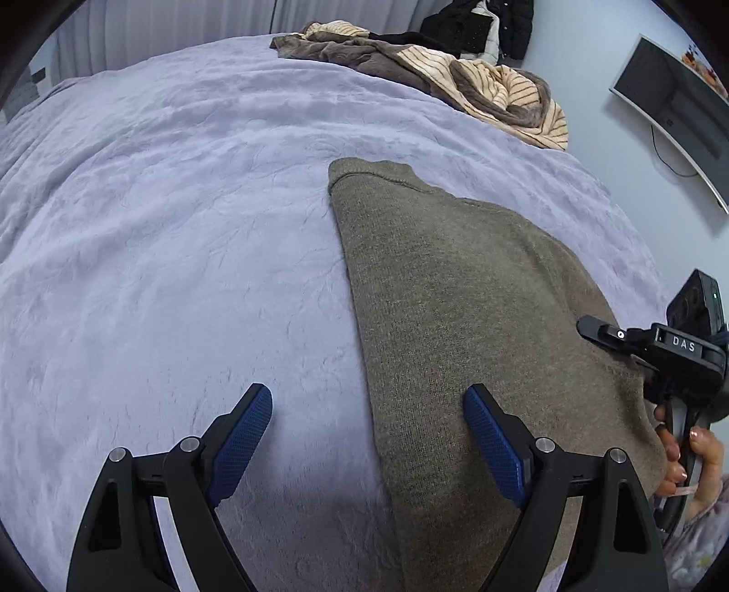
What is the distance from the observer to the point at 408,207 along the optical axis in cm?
18.2

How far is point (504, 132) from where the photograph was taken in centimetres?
33.7

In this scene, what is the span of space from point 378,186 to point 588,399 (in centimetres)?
21.0

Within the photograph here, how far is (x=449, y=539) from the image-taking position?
0.301 ft

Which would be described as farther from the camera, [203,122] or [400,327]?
[203,122]

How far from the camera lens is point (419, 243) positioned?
6.37 inches

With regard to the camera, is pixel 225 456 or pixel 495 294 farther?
pixel 495 294

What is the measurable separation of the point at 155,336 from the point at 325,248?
0.129 m

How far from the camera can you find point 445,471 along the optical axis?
0.346 feet

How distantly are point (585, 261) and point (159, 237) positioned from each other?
1.417 feet

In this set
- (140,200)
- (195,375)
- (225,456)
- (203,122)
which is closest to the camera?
(225,456)

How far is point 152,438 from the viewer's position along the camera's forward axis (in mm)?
108

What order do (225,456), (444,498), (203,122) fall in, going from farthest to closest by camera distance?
1. (203,122)
2. (444,498)
3. (225,456)

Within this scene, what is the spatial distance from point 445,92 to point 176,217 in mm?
468

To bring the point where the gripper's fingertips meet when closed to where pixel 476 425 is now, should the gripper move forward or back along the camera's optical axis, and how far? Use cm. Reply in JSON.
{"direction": "back", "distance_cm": 2.7}

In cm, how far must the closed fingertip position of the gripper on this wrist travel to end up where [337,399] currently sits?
2.4

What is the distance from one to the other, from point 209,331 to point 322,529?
0.124 m

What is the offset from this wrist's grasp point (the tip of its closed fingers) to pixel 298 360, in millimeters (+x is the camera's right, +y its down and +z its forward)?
(-37, -7, 21)

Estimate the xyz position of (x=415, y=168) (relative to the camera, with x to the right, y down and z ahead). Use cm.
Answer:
(4.8, -14.0, 24.9)

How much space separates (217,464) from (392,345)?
97 mm

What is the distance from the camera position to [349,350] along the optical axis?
6.30 inches

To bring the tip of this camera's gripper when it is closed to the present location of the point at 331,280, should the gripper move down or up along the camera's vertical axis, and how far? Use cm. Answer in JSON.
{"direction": "up", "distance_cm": 5.5}

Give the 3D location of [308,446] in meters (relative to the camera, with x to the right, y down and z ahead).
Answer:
(-0.029, 0.067, 0.125)

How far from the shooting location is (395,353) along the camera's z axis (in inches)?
5.35

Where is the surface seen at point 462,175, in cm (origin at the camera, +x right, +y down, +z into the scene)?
(10.1, -14.4, 26.2)

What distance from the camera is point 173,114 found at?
22.3 cm

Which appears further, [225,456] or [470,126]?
[470,126]
